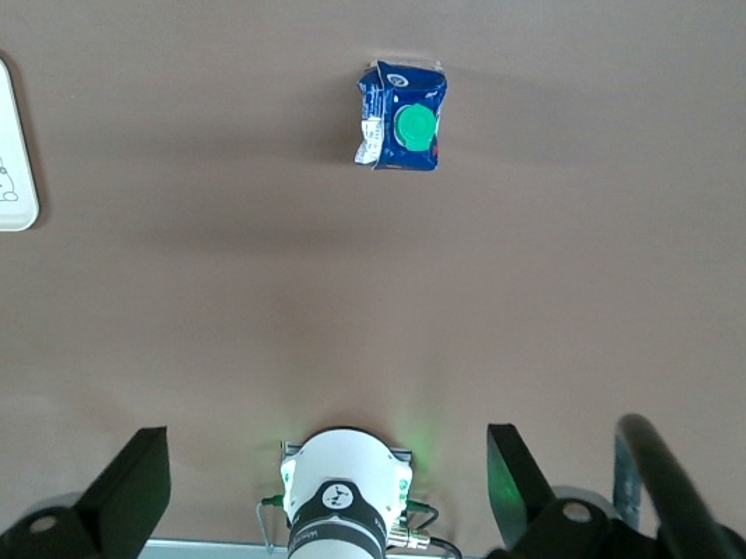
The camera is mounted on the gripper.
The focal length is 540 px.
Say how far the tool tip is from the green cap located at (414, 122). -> 0.288 m
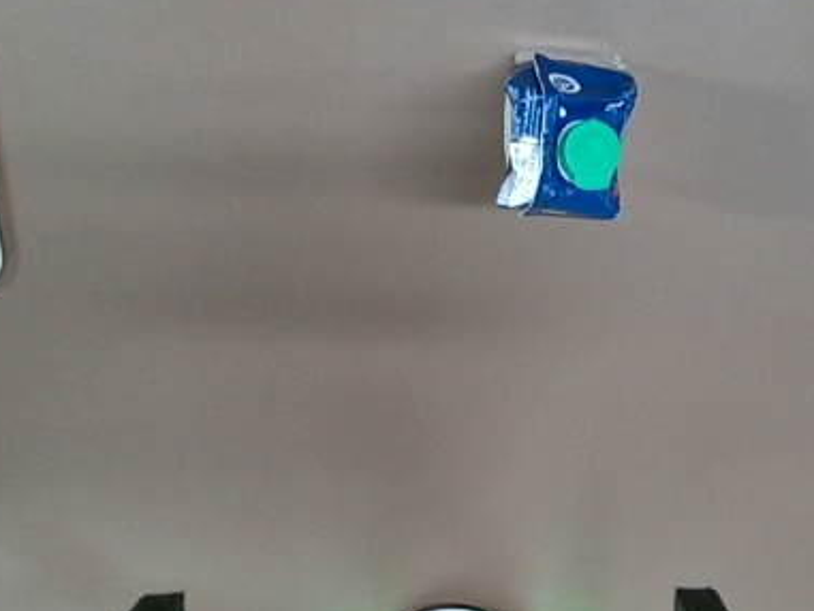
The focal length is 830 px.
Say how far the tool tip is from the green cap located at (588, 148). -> 0.294 m
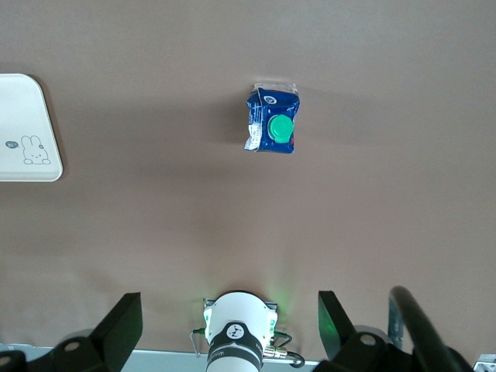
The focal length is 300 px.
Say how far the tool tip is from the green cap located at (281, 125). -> 0.259 m
